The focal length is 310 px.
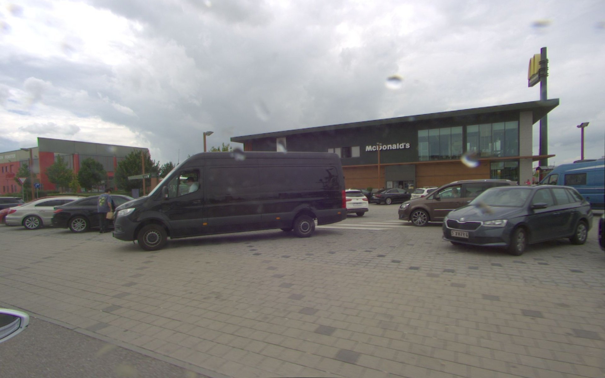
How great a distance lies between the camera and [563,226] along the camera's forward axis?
281 inches

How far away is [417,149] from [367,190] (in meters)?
7.68

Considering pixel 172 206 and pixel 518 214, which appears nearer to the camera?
pixel 518 214

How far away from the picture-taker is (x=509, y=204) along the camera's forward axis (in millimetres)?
8341

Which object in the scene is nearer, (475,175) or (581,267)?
(581,267)

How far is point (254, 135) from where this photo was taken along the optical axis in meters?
46.8

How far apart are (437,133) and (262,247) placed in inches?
1376

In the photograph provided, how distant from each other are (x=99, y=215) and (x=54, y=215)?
162 inches

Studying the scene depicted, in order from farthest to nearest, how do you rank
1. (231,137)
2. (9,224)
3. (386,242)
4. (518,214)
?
(231,137) > (9,224) > (386,242) > (518,214)

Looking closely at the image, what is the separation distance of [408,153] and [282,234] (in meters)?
31.7

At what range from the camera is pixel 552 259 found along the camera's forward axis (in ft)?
20.4

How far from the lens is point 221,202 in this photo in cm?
868

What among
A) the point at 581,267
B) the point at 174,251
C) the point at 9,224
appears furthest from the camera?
the point at 9,224

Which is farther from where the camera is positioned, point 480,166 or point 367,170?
point 367,170

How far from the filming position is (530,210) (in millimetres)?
6769

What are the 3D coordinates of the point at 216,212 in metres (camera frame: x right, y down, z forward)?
(-2.42, 0.48, 8.69)

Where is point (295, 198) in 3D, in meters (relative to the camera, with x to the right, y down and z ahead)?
(-0.23, 0.12, 9.54)

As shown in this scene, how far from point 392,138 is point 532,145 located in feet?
47.8

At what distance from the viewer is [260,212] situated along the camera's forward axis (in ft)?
30.0

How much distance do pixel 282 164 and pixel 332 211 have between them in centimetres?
216

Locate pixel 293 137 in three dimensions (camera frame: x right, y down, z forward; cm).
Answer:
(-145, -814, 4569)

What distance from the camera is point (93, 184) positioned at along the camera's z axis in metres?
62.4

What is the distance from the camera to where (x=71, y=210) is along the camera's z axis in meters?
12.2
